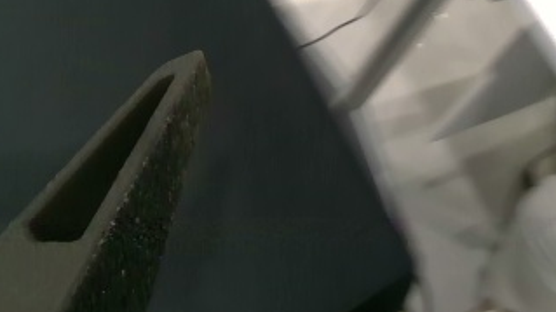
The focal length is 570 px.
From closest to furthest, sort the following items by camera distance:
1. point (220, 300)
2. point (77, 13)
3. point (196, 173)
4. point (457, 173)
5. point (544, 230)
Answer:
point (220, 300), point (196, 173), point (77, 13), point (544, 230), point (457, 173)

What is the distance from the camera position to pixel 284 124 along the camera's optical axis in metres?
0.417

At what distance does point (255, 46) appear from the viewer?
440 millimetres

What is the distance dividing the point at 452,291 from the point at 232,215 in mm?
922

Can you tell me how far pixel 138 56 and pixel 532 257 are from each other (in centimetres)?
65.8

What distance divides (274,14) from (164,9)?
0.278 feet

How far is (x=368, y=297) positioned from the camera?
1.243 feet

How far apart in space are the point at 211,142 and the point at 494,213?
105.2 centimetres

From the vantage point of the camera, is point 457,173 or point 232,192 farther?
point 457,173

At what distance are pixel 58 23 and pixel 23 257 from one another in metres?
0.358

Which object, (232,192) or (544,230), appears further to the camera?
(544,230)

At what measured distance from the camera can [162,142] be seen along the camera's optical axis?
102mm

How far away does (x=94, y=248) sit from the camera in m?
0.081

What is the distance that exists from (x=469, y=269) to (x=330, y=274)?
3.039 ft

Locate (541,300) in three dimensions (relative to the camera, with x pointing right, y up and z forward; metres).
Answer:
(0.398, -0.221, 0.829)

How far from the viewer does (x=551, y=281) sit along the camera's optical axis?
797 millimetres

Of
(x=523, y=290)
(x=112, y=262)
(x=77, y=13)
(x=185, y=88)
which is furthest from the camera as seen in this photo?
(x=523, y=290)

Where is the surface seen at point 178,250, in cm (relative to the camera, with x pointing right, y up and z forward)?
(-5.7, -5.5, 36.2)

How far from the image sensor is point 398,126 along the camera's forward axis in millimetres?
1319

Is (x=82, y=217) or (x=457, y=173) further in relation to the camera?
(x=457, y=173)

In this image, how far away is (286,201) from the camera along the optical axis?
392 millimetres

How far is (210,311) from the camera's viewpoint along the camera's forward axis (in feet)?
1.152

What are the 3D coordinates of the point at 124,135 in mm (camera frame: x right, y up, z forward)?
(-25, 4, 102)
